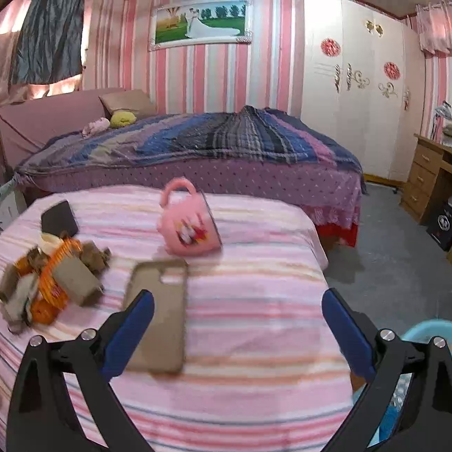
Query: Considering only the image's vertical axis, to reach the brown phone case near 159,352, which way does the pink mug need to move?
[A] up
[B] down
Result: [B]
Query: What is the depth of the brown phone case near 159,352 relative to the pink mug, as seen from the camera: farther or closer?
[A] farther
[B] closer
Result: [B]
